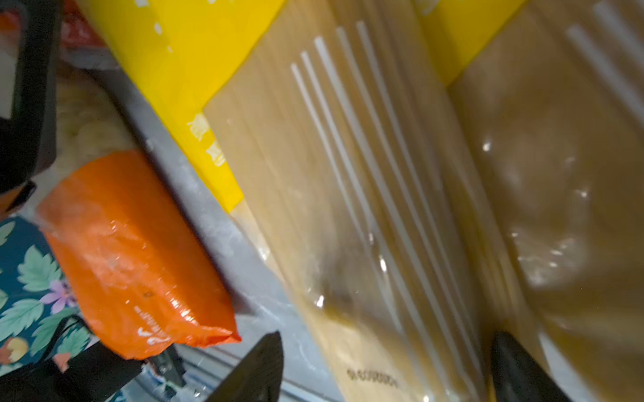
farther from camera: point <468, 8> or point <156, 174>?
point <156, 174>

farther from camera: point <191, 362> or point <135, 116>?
point <191, 362>

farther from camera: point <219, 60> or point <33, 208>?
point <33, 208>

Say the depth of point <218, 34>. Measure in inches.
3.7

